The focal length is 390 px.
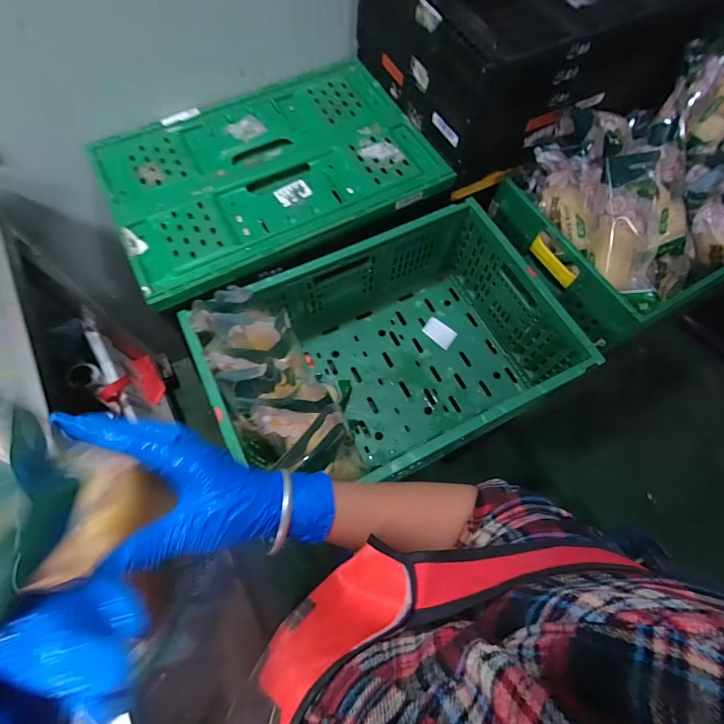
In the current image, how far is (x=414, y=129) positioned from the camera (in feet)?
2.446

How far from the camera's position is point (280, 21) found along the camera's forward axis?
71.0cm

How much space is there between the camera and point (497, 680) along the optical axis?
152mm

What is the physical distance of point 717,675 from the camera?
0.129 metres

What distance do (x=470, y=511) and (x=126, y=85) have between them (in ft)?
3.029

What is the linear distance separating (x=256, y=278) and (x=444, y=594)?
57.4 cm

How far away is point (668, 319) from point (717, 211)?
711mm

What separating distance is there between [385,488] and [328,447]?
21.5 cm

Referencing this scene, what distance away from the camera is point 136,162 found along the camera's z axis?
70.5cm

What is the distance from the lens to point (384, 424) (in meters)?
0.793

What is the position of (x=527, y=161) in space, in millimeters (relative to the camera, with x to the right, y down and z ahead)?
(319, -385, 746)

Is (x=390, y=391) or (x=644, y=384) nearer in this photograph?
(x=390, y=391)

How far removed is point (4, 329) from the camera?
608mm

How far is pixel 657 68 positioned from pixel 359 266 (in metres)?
0.639

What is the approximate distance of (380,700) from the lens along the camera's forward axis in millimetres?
170

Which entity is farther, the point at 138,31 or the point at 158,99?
the point at 158,99

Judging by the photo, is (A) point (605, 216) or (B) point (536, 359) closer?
(A) point (605, 216)

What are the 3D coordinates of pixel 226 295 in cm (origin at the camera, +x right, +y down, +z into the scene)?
(-21.7, -10.7, 62.2)

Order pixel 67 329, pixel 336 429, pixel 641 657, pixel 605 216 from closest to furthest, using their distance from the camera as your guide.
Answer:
pixel 641 657 < pixel 336 429 < pixel 605 216 < pixel 67 329

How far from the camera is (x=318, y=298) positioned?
76.3 centimetres

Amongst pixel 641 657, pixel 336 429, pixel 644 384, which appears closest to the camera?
pixel 641 657

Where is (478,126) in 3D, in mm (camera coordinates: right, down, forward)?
(191, -385, 633)

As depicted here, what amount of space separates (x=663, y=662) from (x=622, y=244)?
2.376 feet
